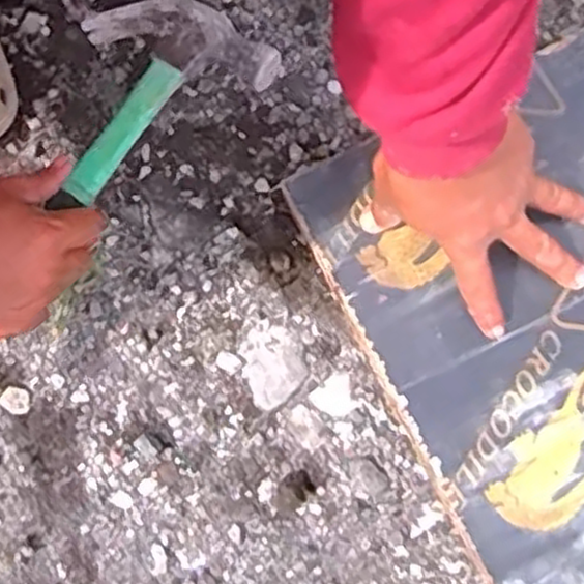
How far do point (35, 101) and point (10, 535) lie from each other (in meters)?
0.326

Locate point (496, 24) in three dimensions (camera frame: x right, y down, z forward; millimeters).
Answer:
(83, -109, 328)

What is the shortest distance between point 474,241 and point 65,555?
1.189 feet

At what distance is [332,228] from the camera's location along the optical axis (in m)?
0.532

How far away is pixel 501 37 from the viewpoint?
336 mm

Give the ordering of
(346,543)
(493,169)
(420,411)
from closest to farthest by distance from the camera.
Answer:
1. (493,169)
2. (420,411)
3. (346,543)

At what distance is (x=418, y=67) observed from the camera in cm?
35.2

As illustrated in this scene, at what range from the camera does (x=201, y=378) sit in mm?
593

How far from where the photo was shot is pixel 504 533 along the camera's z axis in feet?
1.655

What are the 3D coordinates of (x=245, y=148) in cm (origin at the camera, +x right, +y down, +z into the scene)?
(-3.5, -10.9, 60.7)

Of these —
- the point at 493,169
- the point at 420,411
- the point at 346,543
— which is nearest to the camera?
the point at 493,169

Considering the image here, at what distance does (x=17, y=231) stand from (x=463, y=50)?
0.276m

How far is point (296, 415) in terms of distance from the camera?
58.3 centimetres

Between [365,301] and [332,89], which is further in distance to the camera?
[332,89]

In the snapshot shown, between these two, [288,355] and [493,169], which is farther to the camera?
[288,355]

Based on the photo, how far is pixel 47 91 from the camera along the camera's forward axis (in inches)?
24.42

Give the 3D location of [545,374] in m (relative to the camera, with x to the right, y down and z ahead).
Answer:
(0.155, 0.050, 0.512)

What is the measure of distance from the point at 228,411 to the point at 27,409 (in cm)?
15.0

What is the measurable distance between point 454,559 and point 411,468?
0.064 metres

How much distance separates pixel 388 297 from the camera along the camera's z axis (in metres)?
0.526

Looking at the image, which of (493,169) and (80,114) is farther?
(80,114)

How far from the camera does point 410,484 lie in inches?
22.54

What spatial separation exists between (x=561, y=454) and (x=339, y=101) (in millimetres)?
287
